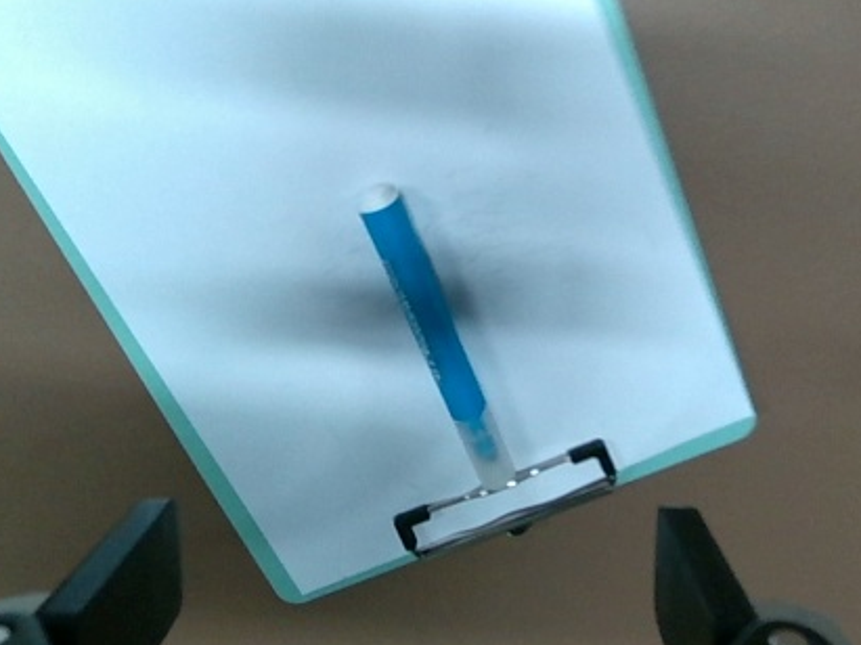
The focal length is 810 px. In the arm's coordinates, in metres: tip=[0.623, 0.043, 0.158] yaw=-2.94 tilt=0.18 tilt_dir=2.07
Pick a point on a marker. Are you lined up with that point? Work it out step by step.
Marker: at (415, 281)
Spot straight below the gripper: (424, 283)
Offset right in the image ≈ -0.003 m
Offset up in the image ≈ 0.002 m
Image right, in the arm's axes = (cos(yaw), sin(yaw)) = (cos(-2.94), sin(-2.94)) = (-0.980, -0.200)
Image up, in the arm's axes = (-sin(yaw), cos(yaw)) = (0.200, -0.980)
Move = offset right × image right + offset up × image up = -0.003 × (-0.980, -0.200) + 0.002 × (0.200, -0.980) = (0.003, -0.001) m
Goal = tip + move = (0.623, 0.043) + (0.003, -0.001) = (0.626, 0.042) m
Distance to move = √(0.003² + (-0.001)²) = 0.003 m
Lined up (within 0.02 m)? 0.003 < 0.02, so yes
